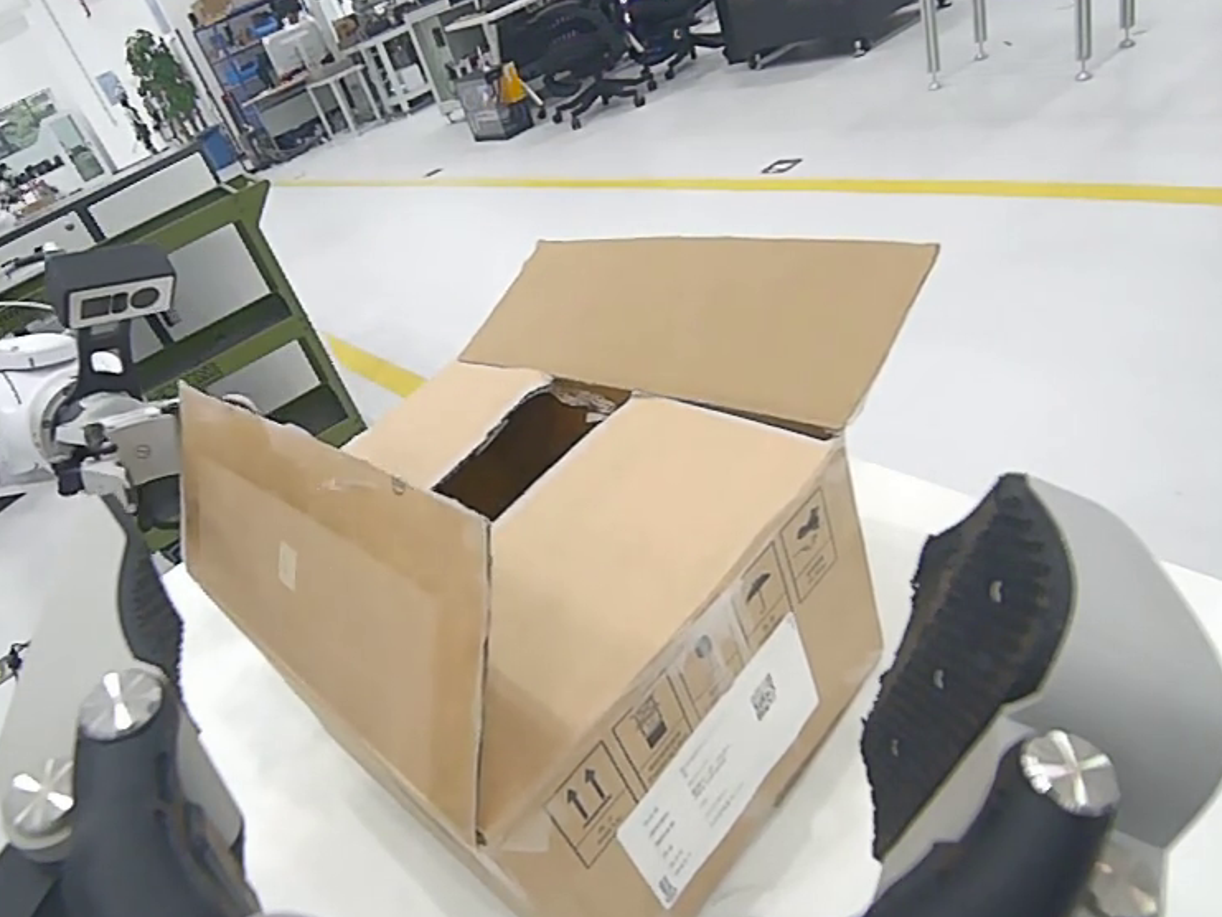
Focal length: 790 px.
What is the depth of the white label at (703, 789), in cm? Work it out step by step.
Physical span ≈ 12.6 cm
Edges: (641, 873), (805, 652)
Span in pixels = √((805 - 641)² + (873 - 652)²) = 275 px
Depth = focal length × physical span / span in pixels = 790 × 12.6 / 275 = 36.2 cm
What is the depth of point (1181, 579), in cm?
40.7
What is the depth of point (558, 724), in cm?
30.0
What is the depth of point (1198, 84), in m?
2.326
